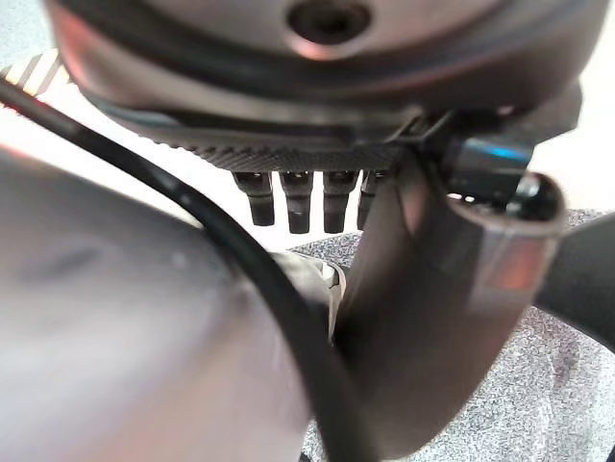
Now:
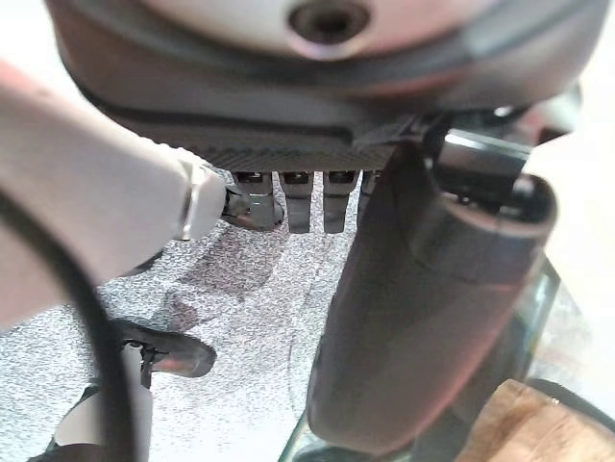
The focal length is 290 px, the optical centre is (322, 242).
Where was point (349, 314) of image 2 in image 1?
on the gripper
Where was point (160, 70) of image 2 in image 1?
on the gripper
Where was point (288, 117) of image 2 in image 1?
on the gripper
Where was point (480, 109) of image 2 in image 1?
on the gripper
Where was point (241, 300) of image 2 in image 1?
hidden
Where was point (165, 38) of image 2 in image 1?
on the gripper
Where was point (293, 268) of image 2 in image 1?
hidden
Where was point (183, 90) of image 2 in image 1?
on the gripper
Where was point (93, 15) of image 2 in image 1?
on the gripper
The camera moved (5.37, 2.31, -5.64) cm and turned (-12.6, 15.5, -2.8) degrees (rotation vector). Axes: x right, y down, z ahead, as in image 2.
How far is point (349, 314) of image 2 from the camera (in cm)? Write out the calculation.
In image 1: it moves with the camera, so can't triangulate
Depth by eye ≈ 7.0 cm
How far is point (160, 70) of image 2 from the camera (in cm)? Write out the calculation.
In image 1: it moves with the camera, so can't triangulate
Depth by eye ≈ 4.5 cm
